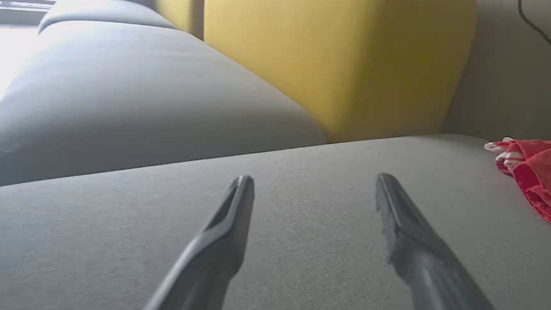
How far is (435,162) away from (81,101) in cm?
55.7

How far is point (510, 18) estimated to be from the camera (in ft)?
1.986

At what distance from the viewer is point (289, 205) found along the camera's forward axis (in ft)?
0.947

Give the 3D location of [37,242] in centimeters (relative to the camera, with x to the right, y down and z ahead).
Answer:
(-16.6, 6.1, 23.0)

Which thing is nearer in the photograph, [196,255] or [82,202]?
[196,255]

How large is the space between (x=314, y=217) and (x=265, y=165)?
11.7 cm

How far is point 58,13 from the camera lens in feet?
4.926

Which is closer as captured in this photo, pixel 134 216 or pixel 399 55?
pixel 134 216

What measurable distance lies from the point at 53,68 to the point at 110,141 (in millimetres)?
319

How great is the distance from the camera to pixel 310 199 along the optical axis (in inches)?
11.87

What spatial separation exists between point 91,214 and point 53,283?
7.3 centimetres

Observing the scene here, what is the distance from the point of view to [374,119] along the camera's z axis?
65.2cm

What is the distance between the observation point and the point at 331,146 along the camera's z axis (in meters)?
0.463

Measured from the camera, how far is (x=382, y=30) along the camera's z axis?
579mm

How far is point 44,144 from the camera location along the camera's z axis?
452 mm

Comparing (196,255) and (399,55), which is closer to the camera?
(196,255)

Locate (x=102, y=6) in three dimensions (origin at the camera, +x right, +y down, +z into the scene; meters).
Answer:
(-0.900, -0.778, 1.711)

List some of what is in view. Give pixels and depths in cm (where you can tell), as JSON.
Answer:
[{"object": "yellow backrest", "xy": [344, 35], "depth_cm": 63.3}, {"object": "cable", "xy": [540, 32]}]
